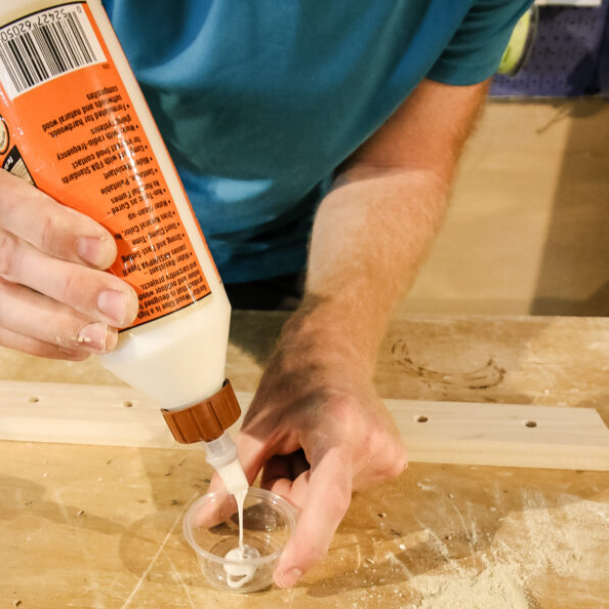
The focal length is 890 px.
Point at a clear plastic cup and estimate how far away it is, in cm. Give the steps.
Position in the image: (225, 537)
Edge pixels: (196, 553), (297, 516)
Span in the image = √((297 - 196)² + (553 - 516)²) = 108 px
Physical span ≈ 5.3 cm
Distance from the camera = focal length · physical span / span in the image = 890 · 5.3 / 108 = 43.7 cm
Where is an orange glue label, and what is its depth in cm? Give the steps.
Position in the image: (84, 146)
Edge pixels: (2, 26), (191, 303)
Span in the image = √((191 - 2)² + (303 - 26)²) = 335 px
Physical span ≈ 12.1 cm
Distance from the camera = focal length · physical span / span in the image = 890 · 12.1 / 335 = 32.1 cm
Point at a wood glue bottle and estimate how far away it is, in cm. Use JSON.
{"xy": [105, 178], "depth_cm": 32.2}
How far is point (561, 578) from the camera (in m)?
0.421
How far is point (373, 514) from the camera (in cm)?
45.8
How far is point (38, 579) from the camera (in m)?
0.425
